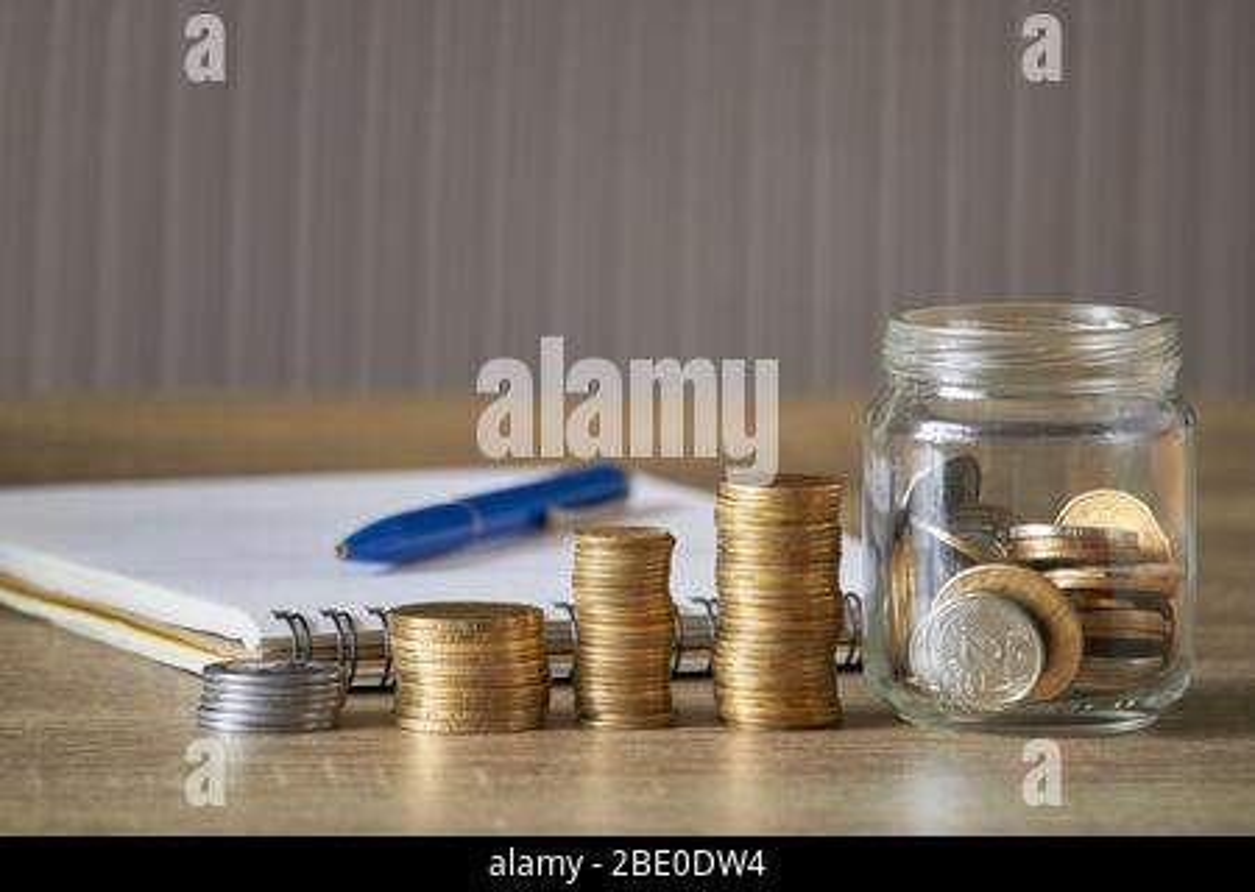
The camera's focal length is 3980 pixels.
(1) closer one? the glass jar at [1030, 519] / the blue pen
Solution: The glass jar.
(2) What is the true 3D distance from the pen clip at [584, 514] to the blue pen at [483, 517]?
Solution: 63 mm.
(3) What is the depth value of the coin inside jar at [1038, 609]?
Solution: 657 mm.
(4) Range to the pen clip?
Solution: 905 mm.
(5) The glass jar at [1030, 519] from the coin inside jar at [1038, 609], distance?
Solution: 25 mm.
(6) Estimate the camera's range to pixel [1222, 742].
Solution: 677 mm.
